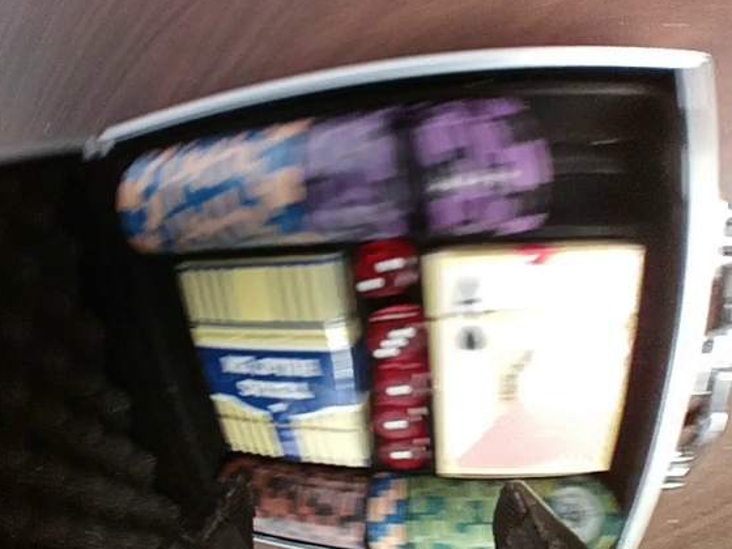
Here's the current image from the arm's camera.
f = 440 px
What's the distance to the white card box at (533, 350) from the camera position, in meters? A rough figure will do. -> 0.14 m
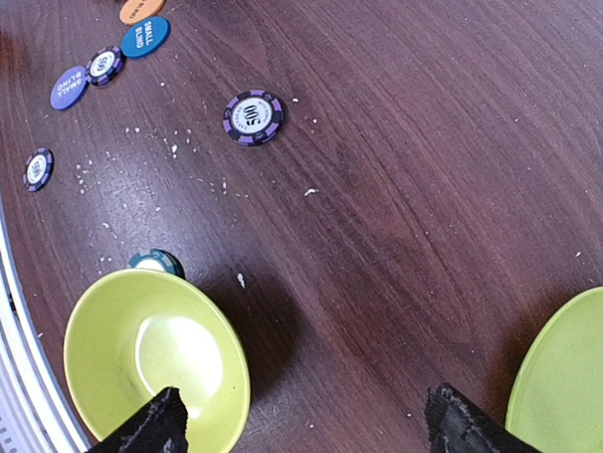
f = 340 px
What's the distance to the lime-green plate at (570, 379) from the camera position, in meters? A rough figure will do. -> 0.16 m
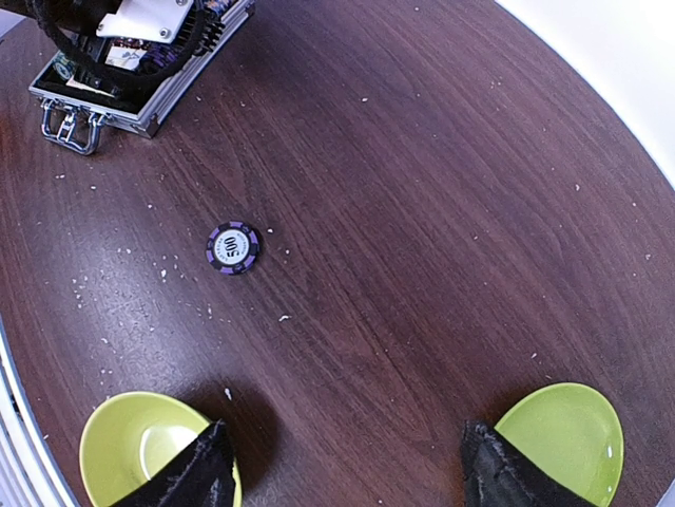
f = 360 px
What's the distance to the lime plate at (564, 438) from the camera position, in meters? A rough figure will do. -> 0.22 m
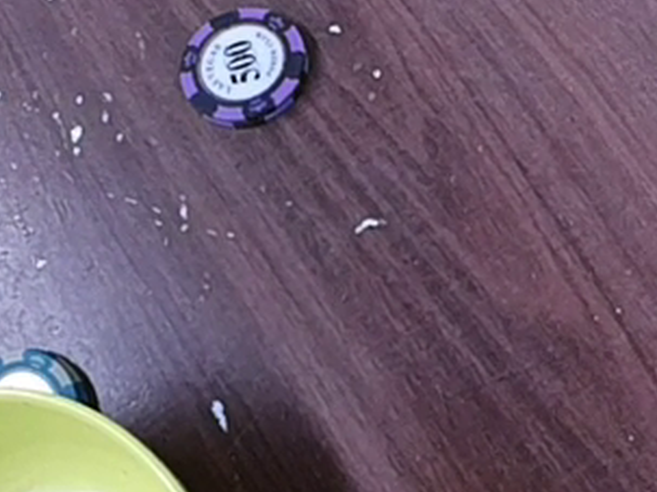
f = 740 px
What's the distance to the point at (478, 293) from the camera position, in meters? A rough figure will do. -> 0.20 m
